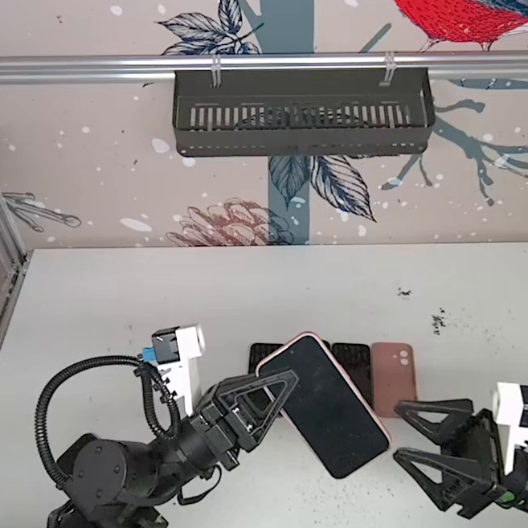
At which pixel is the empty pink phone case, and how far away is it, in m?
(394, 365), 1.061 m
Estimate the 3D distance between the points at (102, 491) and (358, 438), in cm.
25.1
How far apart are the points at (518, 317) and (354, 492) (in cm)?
49.7
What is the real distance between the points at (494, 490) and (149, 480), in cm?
32.8
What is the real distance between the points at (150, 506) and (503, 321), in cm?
78.9
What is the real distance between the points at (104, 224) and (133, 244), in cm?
7.8
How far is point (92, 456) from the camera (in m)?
0.53
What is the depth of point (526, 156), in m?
1.13
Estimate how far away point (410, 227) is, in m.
1.26
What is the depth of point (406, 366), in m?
1.05
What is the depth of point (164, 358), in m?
0.58
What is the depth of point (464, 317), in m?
1.14
